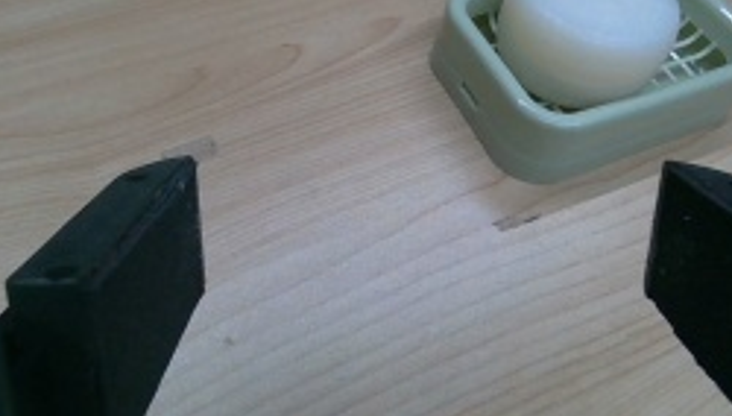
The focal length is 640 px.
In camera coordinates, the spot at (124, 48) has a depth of 265 millimeters.
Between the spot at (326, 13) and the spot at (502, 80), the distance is 98 millimeters.
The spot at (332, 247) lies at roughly 226 millimeters from the camera.
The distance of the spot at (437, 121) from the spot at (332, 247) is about 73 millimeters.
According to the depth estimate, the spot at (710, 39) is 271 millimeters from the camera.
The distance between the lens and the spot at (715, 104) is 256 millimeters.
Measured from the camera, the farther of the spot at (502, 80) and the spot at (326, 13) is the spot at (326, 13).
